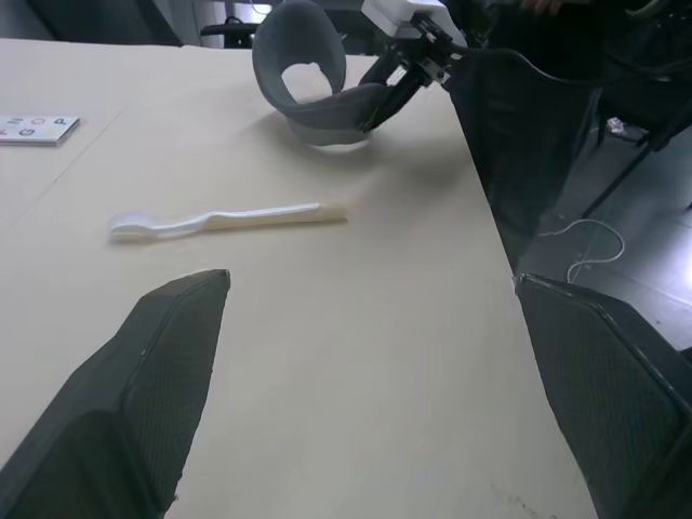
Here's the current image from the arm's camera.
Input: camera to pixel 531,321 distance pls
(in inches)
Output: 3.8 inches
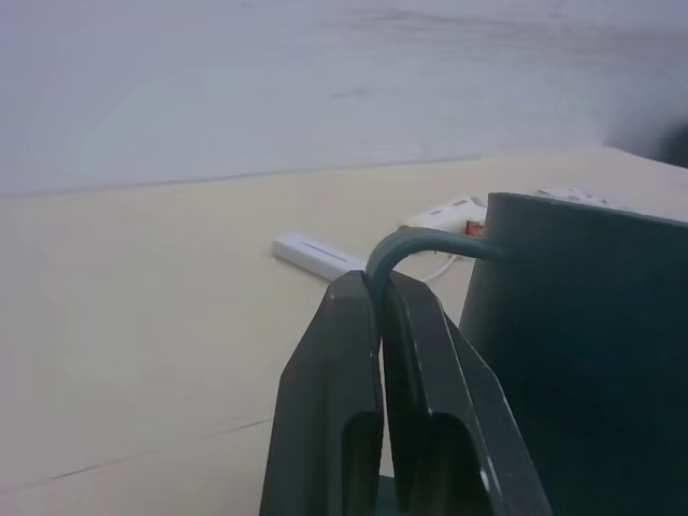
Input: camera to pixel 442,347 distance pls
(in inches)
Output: 2.6 inches
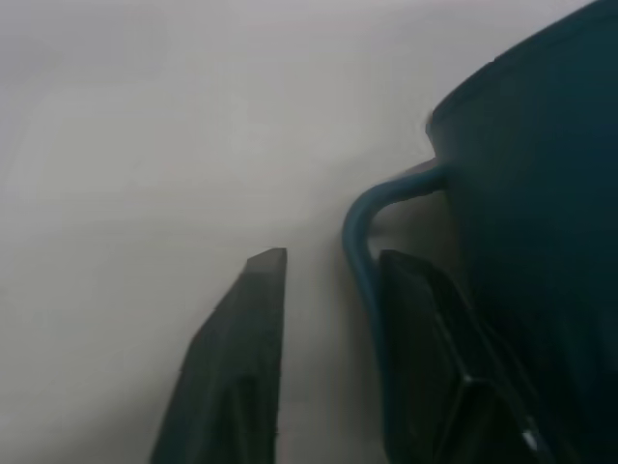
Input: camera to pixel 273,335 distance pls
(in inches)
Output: 2.9 inches
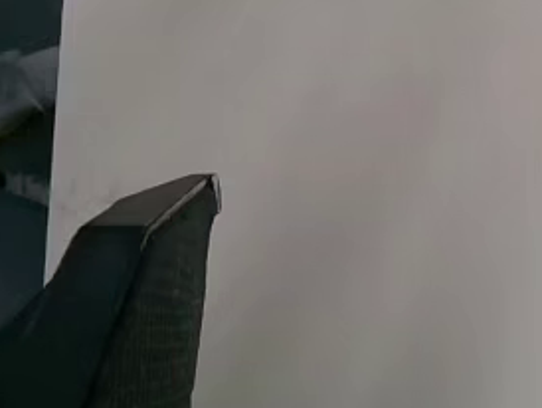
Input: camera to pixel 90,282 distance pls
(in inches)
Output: 2.9 inches
